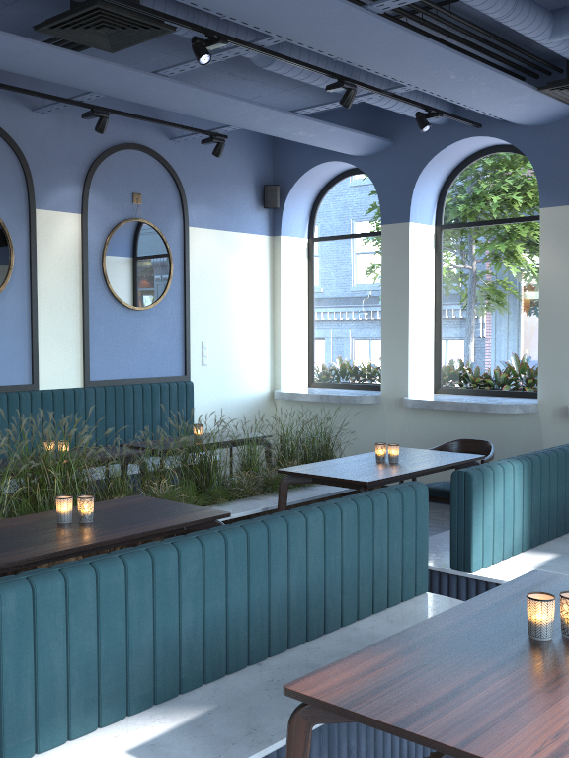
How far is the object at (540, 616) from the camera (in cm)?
249.9
